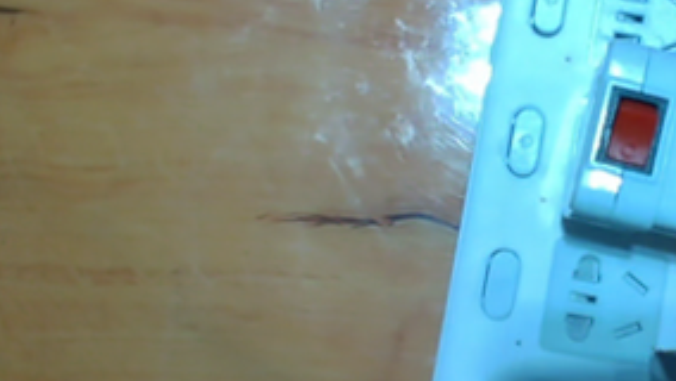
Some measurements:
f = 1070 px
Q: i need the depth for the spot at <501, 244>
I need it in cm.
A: Approximately 31.0 centimetres.
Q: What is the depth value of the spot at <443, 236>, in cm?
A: I'd estimate 34.5 centimetres.
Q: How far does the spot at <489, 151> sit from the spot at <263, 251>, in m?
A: 0.085 metres or so.
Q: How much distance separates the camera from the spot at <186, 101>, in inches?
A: About 14.1 inches.
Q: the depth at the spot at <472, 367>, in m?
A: Depth: 0.310 metres.
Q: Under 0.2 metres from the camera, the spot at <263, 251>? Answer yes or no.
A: No
